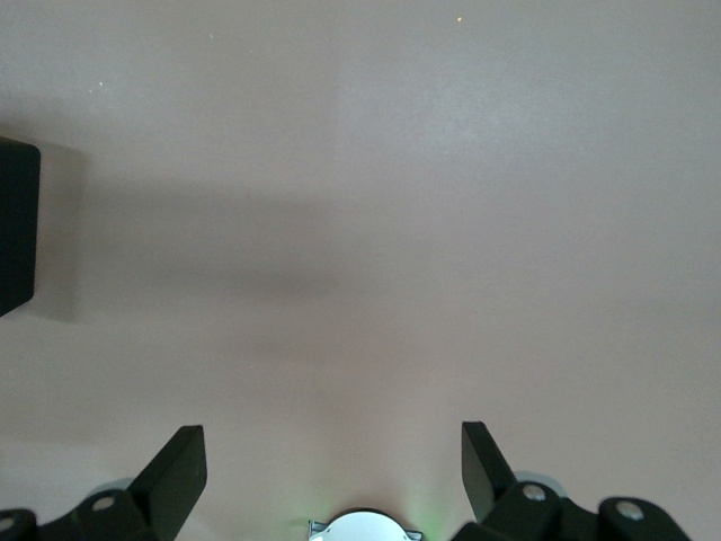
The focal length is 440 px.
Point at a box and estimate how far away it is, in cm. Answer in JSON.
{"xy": [17, 224], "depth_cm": 55.2}
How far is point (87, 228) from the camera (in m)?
0.602
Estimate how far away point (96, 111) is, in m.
0.558
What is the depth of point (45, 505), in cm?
73.9
